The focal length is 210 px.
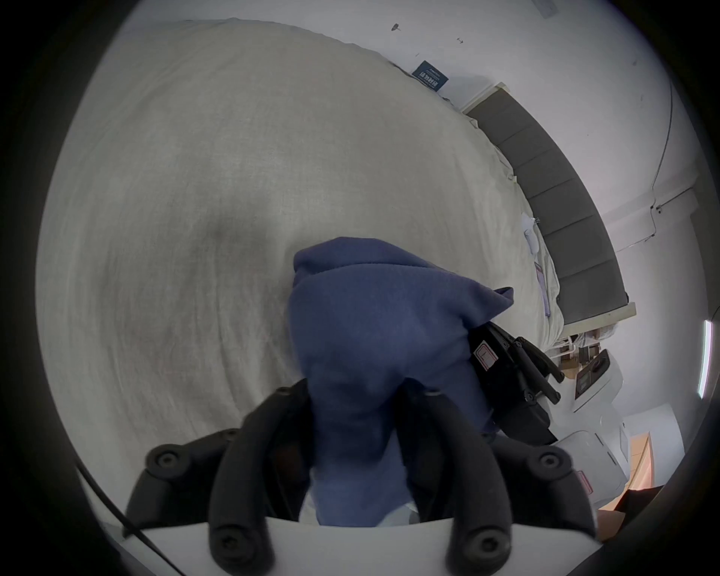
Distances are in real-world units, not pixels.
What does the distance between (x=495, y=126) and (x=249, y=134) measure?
3.639 feet

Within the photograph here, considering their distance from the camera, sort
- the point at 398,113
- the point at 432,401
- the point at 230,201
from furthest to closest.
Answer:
the point at 398,113 > the point at 230,201 > the point at 432,401

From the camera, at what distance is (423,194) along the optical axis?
0.763 feet

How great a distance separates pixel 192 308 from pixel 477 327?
20.7 centimetres

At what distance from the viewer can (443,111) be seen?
0.486 m

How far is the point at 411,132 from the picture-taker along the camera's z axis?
0.901ft

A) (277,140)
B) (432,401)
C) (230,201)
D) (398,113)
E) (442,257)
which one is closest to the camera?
(432,401)

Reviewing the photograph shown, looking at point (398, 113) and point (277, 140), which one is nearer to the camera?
point (277, 140)

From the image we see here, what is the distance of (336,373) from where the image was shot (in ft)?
0.332

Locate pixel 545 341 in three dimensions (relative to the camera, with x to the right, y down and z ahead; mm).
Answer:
(503, 145, 423)

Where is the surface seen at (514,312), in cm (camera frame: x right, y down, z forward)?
(28.3, 4.5, 32.3)

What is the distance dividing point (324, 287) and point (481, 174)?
515 mm

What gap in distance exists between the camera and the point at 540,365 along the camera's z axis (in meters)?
0.128

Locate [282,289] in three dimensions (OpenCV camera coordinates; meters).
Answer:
(-0.046, 0.001, 0.120)

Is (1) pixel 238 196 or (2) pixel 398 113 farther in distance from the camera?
(2) pixel 398 113

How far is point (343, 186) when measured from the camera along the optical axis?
0.165 meters

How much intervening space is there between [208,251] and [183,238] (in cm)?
1.8

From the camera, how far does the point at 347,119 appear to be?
0.196 m

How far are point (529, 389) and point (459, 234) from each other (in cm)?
20.6

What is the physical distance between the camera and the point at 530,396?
0.111 metres

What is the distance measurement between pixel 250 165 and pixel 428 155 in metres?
0.267

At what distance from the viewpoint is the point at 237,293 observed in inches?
4.10

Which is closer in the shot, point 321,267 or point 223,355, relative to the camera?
point 223,355
